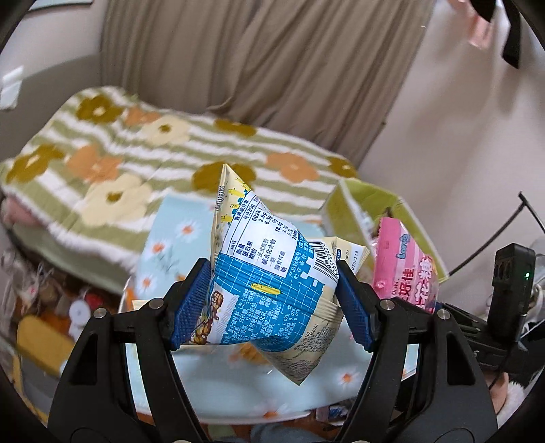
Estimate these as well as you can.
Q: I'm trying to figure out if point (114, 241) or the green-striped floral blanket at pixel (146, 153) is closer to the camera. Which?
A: point (114, 241)
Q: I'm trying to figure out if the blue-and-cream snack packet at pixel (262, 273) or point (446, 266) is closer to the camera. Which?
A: blue-and-cream snack packet at pixel (262, 273)
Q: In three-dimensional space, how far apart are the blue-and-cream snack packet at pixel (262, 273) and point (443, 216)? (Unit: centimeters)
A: 112.5
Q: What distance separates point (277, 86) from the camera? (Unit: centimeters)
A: 126.5
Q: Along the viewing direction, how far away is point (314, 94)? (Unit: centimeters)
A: 130.7
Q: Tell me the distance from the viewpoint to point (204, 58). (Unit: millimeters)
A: 1076
